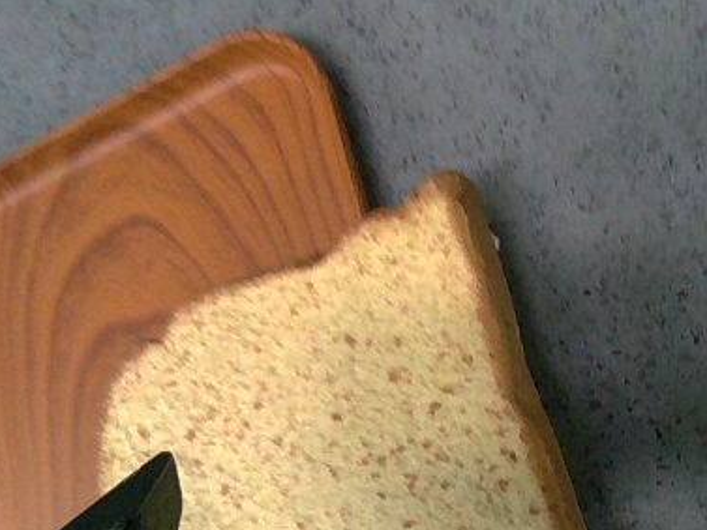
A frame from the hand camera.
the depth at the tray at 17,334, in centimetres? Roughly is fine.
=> About 28 centimetres from the camera.
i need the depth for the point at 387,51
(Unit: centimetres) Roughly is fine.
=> Maybe 24 centimetres.
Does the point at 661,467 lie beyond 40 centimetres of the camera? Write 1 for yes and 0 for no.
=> 0
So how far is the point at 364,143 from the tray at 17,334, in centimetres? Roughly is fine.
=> 15 centimetres
